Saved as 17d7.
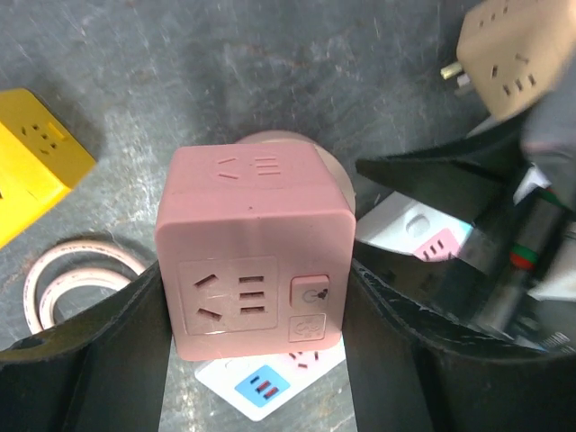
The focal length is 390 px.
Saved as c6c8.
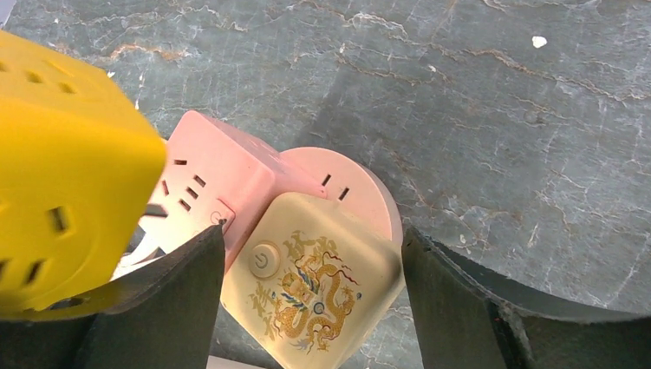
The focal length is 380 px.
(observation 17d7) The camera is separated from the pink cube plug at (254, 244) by 0.113 m.
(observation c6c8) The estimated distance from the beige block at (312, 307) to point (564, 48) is 0.182 m.
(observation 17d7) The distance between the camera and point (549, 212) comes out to 0.138 m.
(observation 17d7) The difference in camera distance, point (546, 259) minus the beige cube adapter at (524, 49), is -0.078 m.
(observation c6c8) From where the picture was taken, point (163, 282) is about 0.088 m away.
